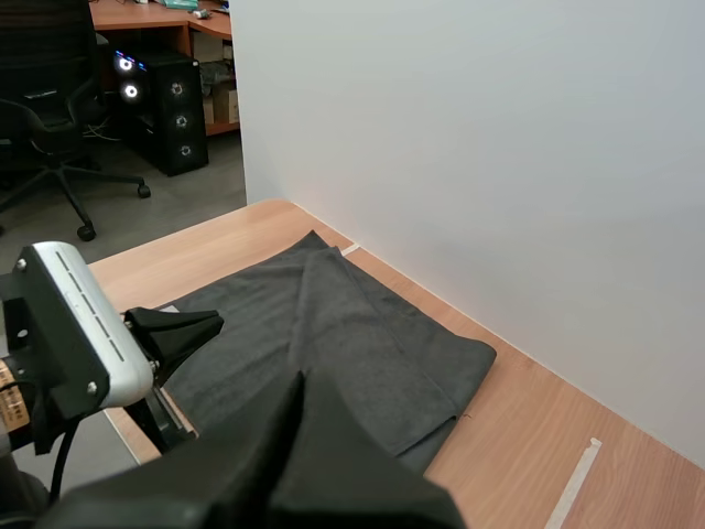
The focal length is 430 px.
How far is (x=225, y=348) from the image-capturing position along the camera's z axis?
0.54m

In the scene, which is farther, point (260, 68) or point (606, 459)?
point (260, 68)

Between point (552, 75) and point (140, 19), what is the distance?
1916mm

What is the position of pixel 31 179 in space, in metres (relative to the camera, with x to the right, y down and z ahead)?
(-1.405, -0.384, 1.822)

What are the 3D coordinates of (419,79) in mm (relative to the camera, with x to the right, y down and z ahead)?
(77, -235, 531)

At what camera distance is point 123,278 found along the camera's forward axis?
61.8 cm

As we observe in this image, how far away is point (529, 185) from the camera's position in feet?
1.61

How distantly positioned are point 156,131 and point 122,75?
297 millimetres

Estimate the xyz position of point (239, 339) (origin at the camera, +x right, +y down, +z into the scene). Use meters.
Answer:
(-0.153, 0.094, 0.556)

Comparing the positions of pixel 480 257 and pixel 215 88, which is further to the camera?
pixel 215 88

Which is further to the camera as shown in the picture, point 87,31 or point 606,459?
point 87,31

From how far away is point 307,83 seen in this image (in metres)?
0.67

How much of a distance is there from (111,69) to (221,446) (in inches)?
99.82

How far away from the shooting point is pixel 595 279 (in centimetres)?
48.3

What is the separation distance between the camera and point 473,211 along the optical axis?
55.8 cm

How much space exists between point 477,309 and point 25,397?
0.53 m

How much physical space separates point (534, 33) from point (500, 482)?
0.46 metres

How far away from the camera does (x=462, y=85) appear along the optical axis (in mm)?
496

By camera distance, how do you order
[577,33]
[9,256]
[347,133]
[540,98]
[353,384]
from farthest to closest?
1. [9,256]
2. [347,133]
3. [353,384]
4. [540,98]
5. [577,33]

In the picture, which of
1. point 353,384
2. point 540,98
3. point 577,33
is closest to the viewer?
point 577,33

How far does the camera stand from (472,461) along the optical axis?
1.524 ft

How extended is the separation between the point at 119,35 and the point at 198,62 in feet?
1.30

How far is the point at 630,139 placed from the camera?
40.3 cm
